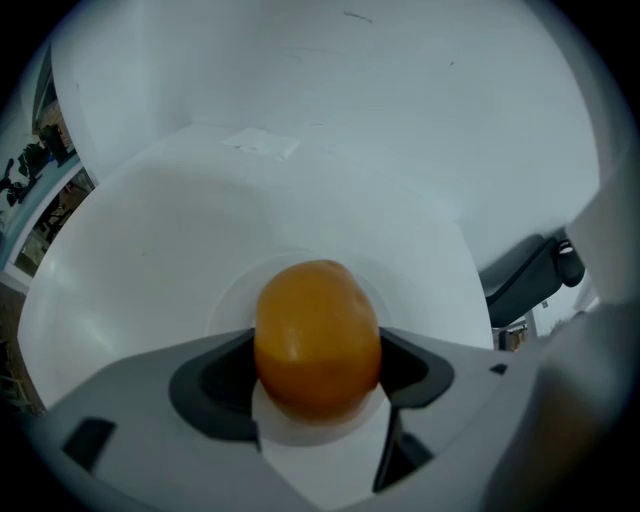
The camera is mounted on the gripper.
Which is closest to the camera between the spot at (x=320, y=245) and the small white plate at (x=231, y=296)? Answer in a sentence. When the spot at (x=320, y=245) and the small white plate at (x=231, y=296) are compared by distance to the camera, the closer is the small white plate at (x=231, y=296).
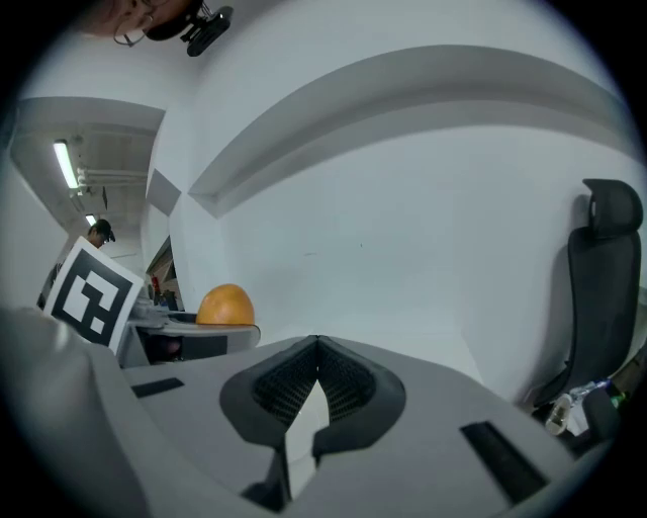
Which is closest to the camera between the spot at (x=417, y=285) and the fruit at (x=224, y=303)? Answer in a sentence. When the spot at (x=417, y=285) and the fruit at (x=224, y=303) are compared by distance to the camera, the closer is the fruit at (x=224, y=303).
